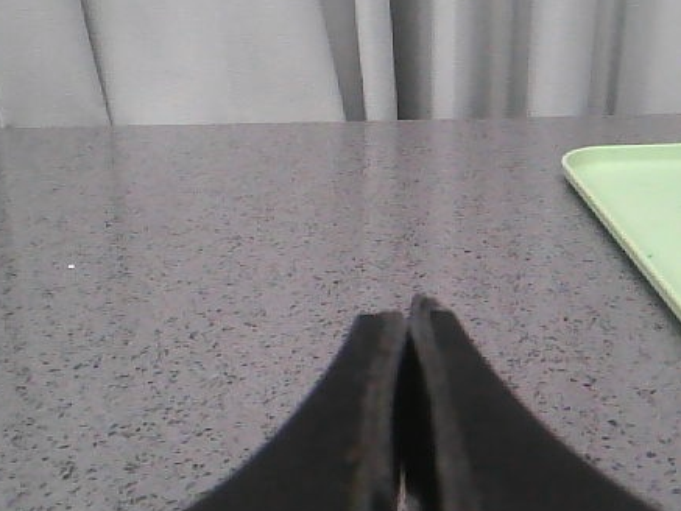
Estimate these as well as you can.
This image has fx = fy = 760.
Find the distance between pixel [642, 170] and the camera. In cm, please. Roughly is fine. 49 centimeters
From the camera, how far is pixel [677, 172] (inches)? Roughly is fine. 19 inches
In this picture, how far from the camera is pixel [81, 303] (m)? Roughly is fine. 0.36 meters
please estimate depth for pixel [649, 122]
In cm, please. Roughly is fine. 61 centimeters
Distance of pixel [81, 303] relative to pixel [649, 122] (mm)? 464 millimeters
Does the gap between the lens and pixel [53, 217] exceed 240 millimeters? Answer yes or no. yes
